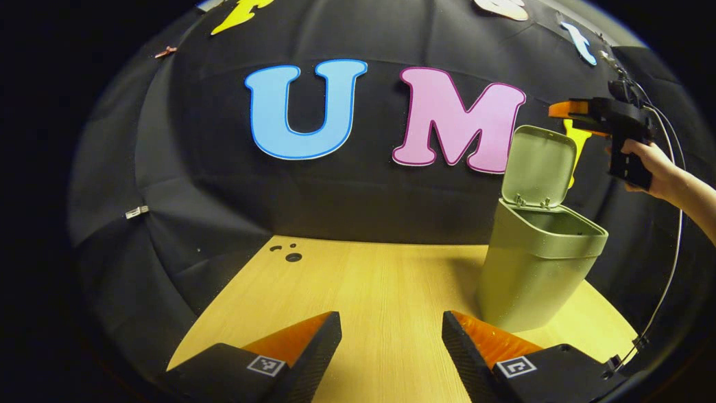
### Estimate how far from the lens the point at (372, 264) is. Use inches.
23.8 in

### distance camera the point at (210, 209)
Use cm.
65.8 cm

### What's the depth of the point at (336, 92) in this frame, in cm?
46.7 cm

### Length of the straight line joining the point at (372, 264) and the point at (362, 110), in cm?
46.9 cm

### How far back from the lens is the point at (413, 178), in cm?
56.8 cm

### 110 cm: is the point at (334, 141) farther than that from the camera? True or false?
false

